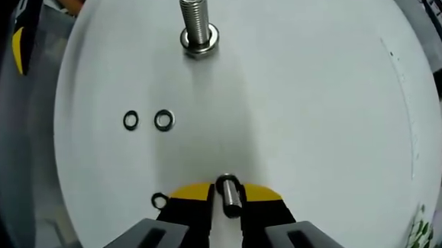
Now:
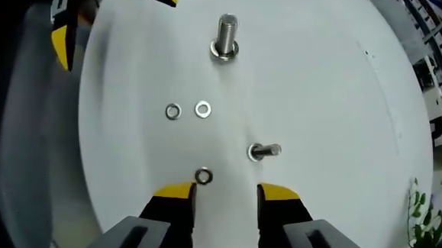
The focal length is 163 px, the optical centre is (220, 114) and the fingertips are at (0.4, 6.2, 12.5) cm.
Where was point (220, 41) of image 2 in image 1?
[189, 28]
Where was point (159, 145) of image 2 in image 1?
[115, 157]
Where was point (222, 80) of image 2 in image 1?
[196, 81]
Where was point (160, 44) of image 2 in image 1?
[131, 36]
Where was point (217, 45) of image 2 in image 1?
[188, 34]
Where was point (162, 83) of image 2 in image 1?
[124, 85]
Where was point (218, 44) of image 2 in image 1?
[189, 33]
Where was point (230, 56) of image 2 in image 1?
[207, 49]
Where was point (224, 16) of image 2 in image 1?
out of view
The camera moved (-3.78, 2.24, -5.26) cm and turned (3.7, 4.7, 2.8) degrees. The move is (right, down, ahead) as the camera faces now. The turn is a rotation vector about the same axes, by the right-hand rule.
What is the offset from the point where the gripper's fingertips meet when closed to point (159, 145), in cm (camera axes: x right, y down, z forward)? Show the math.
Same point in image 1: (115, 157)
Lens distortion: too large to triangulate
Estimated depth ≈ 16.9 cm
Right of the camera ≈ -6.8 cm
Down from the camera ≈ 3.4 cm
Offset = (right, down, depth) − fingertips = (-6.8, 3.4, 16.9) − (0.4, 6.2, 12.5) = (-7.2, -2.8, 4.4) cm
If I closed now, would that point be between the fingertips? no
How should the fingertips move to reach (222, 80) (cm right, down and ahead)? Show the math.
Same point in image 1: (196, 81)
Lens distortion: small
With the camera's turn undone = (196, 81) rotated by (-3.7, -4.7, -2.8) degrees = (181, 93)
Shift in x = 181 − 222 = -41 px
Pixels from centre = 181 − 220 = -39 px
Depth = (focal length × move right − pixels from centre × move ahead) / shift = (163 × (-3.78) − (-39) × (-5.26)) / (-41) = (-616.14 − 205.14) / (-41) = -821.28 / (-41) = 20.0 cm
Right of the camera = (x − centre x) × depth / focal length = (222 − 220) × 20.0 / 163 = 0.2 cm
Down from the camera = (y − centre y) × depth / focal length = (80 − 114) × 20.0 / 163 = -4.2 cm
Offset = (right, down, depth) − fingertips = (0.2, -4.2, 20.0) − (0.4, 6.2, 12.5) = (-0.2, -10.4, 7.5) cm
If I closed now, would that point be between the fingertips? no
